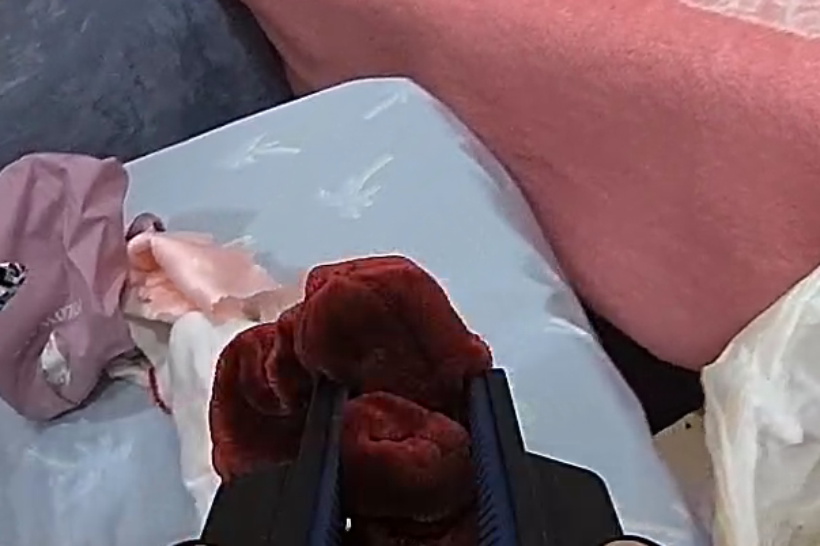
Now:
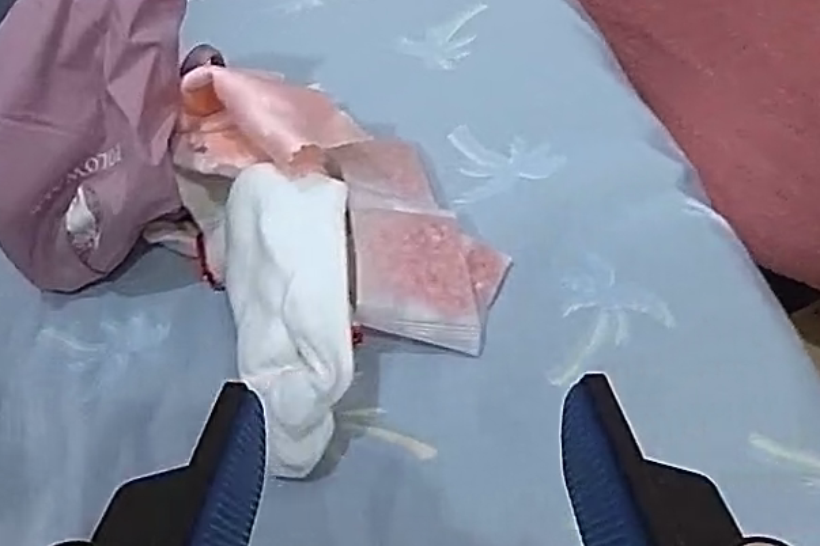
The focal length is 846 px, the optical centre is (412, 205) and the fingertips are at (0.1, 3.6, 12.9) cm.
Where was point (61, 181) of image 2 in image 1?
[36, 329]
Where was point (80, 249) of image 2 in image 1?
[54, 384]
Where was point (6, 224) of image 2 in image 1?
out of view
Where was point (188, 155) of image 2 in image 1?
[137, 305]
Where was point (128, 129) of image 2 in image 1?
[85, 288]
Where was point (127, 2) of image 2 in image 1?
[78, 186]
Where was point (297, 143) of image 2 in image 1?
[216, 296]
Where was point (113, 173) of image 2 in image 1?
[77, 322]
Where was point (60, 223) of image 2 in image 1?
[37, 363]
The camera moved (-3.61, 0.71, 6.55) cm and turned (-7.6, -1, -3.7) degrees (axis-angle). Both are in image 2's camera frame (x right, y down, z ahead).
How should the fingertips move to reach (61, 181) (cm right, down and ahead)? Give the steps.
In image 1: (36, 329)
Lens distortion: too large to triangulate
Depth by eye ~ 29.6 cm
Right of the camera ~ -13.1 cm
Down from the camera ~ -0.9 cm
From the fingertips = (right, down, depth) - fingertips = (-13.1, -0.9, 29.6) - (0.1, 3.6, 12.9) = (-13.2, -4.5, 16.7) cm
Between the fingers? no
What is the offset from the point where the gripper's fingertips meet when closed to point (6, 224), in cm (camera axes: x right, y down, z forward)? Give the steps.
In image 1: out of view, so can't triangulate
Depth by eye ~ 28.8 cm
Right of the camera ~ -15.1 cm
Down from the camera ~ 0.7 cm
From the fingertips = (right, down, depth) - fingertips = (-15.1, 0.7, 28.8) - (0.1, 3.6, 12.9) = (-15.2, -2.9, 15.9) cm
Between the fingers? no
